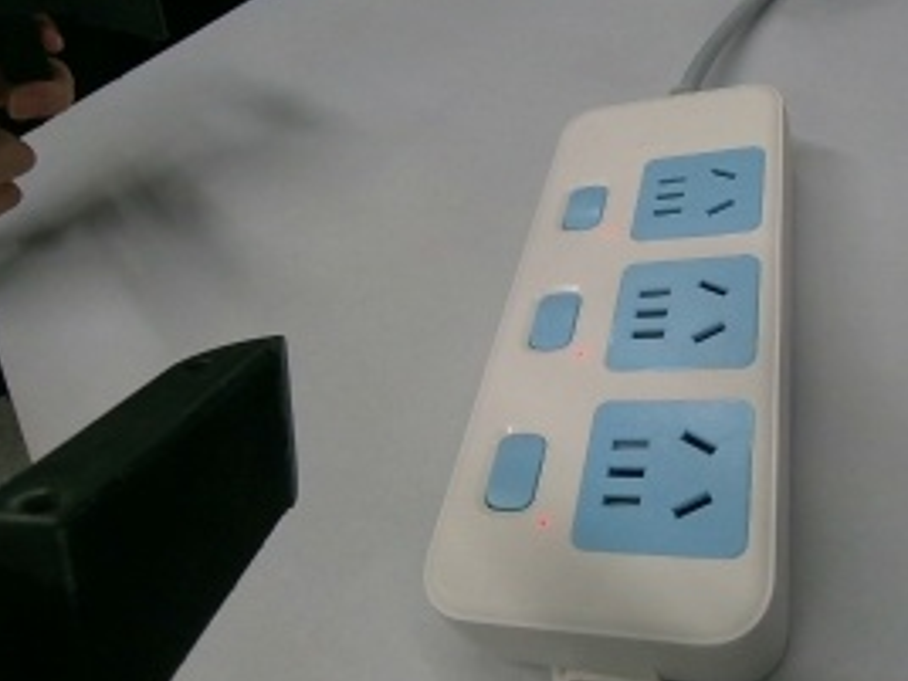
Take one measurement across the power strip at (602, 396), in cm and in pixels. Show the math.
Real span: about 7.0 cm
Edge pixels: (479, 396), (784, 396)
Apparent span = 784 - 479 = 305 px
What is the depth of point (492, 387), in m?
0.178
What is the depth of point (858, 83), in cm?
25.5
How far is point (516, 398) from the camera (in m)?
0.173
